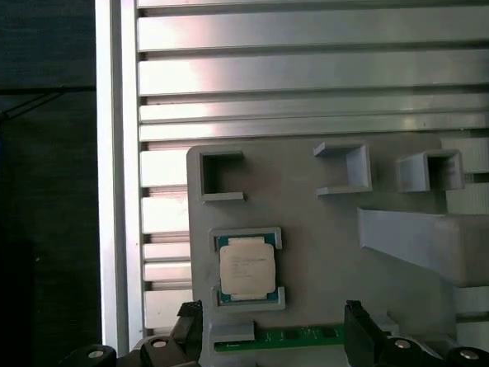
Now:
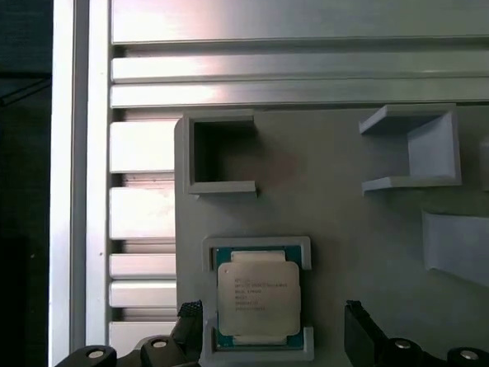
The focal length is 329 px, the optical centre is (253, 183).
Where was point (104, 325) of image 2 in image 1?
[140, 294]
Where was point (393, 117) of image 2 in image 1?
[329, 149]
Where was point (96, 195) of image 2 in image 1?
[132, 203]
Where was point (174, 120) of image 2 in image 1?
[185, 149]
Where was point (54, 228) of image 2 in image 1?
[102, 227]
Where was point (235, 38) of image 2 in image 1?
[226, 90]
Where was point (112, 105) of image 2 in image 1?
[141, 139]
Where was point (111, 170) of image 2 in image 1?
[142, 185]
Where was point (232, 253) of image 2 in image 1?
[229, 239]
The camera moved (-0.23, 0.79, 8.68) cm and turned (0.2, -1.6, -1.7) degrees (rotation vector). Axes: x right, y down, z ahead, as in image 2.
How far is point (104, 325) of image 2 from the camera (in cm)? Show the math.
Same point in image 1: (140, 294)
Lens distortion: small
Without the rotation = (140, 294) rotated by (-0.2, 1.6, 1.7) degrees = (147, 291)
Shift in x = 147 − 104 = 43 px
Pixels from centre = 147 − 253 = -106 px
Depth = (focal length × move right − pixels from centre × move ahead) ÷ shift = (329 × (-0.23) − (-106) × 8.68) ÷ 43 = (-75.67 − (-920.08)) ÷ 43 = 844.41 ÷ 43 = 19.6 cm
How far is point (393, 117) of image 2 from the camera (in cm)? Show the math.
Same point in image 1: (329, 149)
Lens distortion: small
Without the rotation = (329, 149) rotated by (-0.2, 1.6, 1.7) degrees = (340, 152)
Shift in x = 340 − 393 = -53 px
Pixels from centre = 340 − 253 = 87 px
Depth = (focal length × move right − pixels from centre × move ahead) ÷ shift = (329 × (-0.23) − 87 × 8.68) ÷ (-53) = (-75.67 − 755.16) ÷ (-53) = -830.83 ÷ (-53) = 15.7 cm
